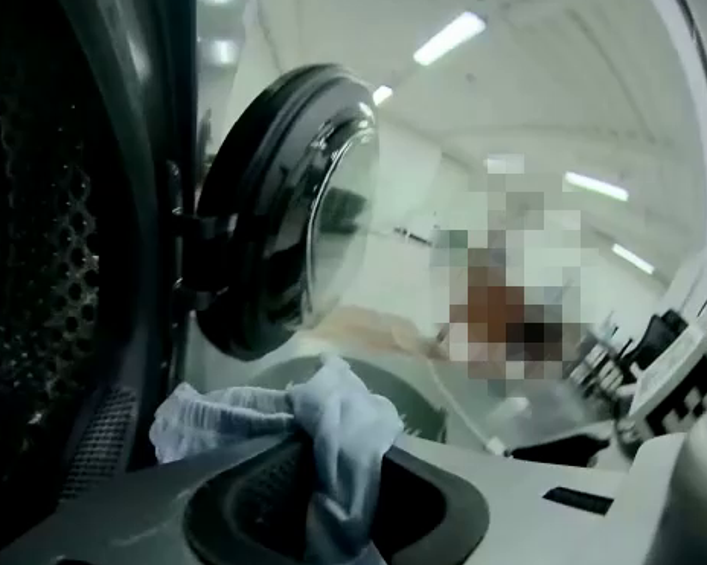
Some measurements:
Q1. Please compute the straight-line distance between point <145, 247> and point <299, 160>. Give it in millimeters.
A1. Approximately 145 millimeters.

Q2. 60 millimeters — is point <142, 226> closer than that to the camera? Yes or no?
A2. No.

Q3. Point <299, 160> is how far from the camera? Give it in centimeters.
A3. Approximately 19.7 centimeters.

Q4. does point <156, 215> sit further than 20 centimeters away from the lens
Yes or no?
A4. No.

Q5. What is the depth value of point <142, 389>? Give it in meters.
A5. Approximately 0.144 meters.

